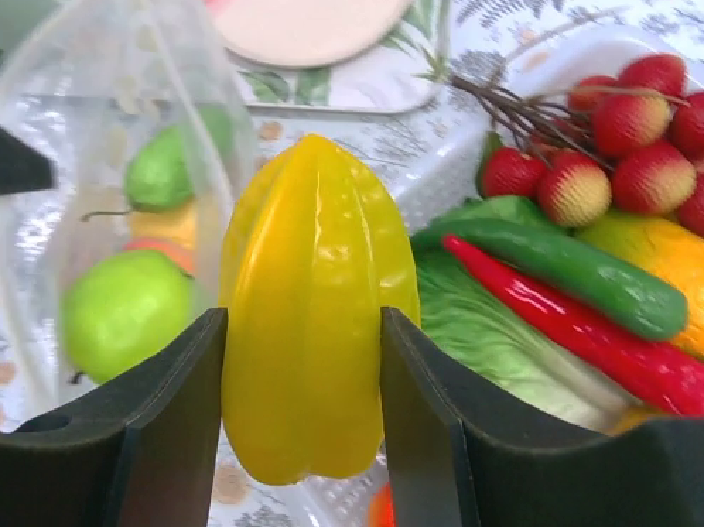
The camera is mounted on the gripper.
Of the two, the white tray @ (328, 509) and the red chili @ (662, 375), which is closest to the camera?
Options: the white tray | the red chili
the red chili
